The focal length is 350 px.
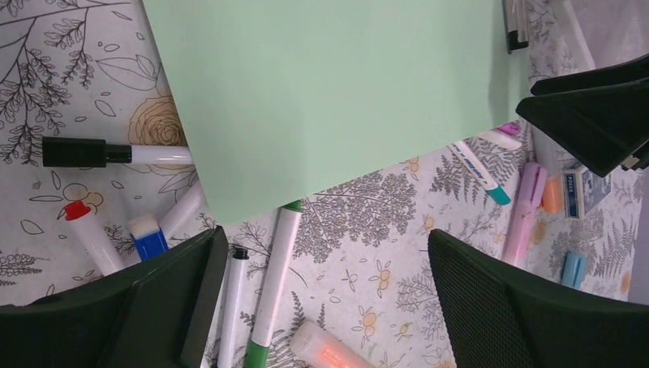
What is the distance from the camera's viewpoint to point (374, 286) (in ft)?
0.893

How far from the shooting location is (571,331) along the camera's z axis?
0.060 m

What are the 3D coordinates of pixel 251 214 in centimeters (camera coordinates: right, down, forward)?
(-4.2, 1.8, 20.0)

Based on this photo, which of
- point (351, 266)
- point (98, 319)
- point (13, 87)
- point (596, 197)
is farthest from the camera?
point (596, 197)

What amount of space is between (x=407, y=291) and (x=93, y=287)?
0.254 m

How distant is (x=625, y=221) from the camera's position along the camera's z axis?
1.790ft

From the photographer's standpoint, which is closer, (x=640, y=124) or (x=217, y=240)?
(x=217, y=240)

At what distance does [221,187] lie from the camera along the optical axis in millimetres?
194

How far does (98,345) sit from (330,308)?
7.88 inches

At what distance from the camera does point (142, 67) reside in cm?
17.4

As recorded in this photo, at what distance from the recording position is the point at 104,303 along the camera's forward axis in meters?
0.070

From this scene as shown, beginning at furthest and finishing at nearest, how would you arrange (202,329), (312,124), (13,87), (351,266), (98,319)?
(351,266) > (312,124) > (13,87) > (202,329) > (98,319)

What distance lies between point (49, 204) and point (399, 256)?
230 mm

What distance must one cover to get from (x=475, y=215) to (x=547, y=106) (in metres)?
0.117

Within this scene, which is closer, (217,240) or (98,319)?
(98,319)

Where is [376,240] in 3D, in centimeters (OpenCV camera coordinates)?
(4.0, 4.4, 26.8)

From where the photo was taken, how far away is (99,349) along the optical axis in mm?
68

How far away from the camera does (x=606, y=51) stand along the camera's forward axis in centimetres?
43.8

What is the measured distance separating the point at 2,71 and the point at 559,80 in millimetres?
407

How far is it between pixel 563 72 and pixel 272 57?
1.171 feet

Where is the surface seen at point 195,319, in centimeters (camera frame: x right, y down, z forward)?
(-4.2, 4.5, 11.5)

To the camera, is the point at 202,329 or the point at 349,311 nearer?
the point at 202,329

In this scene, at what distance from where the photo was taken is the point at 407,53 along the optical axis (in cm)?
25.6
